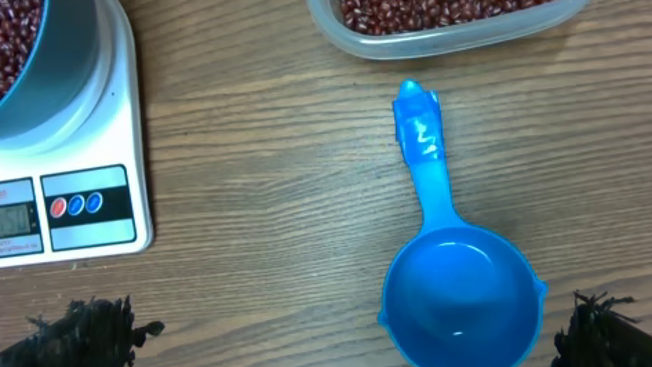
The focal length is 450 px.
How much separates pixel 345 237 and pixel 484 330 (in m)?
0.106

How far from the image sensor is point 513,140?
0.955 ft

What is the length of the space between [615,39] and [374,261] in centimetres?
21.9

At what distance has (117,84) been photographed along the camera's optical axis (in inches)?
12.66

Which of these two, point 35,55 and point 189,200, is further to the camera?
point 189,200

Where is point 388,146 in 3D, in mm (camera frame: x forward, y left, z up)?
(307, -43, 25)

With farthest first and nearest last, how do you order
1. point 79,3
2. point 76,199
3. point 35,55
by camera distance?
point 76,199 → point 79,3 → point 35,55

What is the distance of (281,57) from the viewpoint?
1.061ft

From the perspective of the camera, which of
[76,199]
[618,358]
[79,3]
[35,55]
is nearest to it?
[618,358]

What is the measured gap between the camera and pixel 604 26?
0.923 feet

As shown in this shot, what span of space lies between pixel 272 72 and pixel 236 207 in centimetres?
10.1

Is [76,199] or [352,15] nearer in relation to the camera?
[352,15]

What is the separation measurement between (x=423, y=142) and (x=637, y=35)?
17.1 centimetres

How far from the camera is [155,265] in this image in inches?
13.27

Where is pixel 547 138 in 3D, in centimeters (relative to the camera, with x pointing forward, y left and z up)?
(28.7, -14.7, 3.0)

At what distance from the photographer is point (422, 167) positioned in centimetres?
25.0

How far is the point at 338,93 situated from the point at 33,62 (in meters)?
0.180

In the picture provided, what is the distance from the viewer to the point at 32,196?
0.335 meters

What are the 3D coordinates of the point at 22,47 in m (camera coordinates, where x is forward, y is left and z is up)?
(0.292, 0.194, 0.087)

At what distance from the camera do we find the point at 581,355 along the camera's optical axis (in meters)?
0.089

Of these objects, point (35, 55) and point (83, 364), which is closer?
point (83, 364)

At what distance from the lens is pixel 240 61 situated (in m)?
0.330

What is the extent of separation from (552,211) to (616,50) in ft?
0.379
